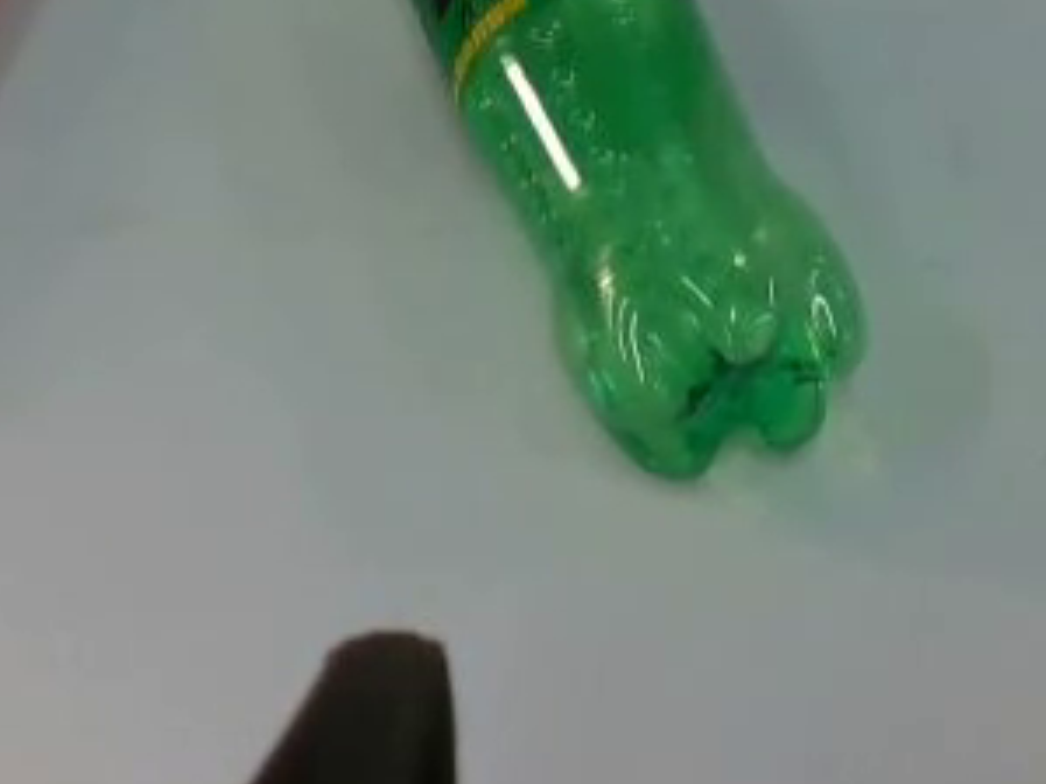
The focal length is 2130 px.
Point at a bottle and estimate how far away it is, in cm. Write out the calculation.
Location: (704, 292)
Opposite edges: (470, 136), (698, 7)
Size in pixels = √((698 − 470)² + (136 − 7)²) = 262 px
Real size ≈ 5.9 cm
Distance from the camera = focal length × real size / size in pixels = 2130 × 5.9 / 262 = 48.0 cm
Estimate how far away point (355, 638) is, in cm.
43.0
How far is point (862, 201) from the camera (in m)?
0.51
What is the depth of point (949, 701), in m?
0.42
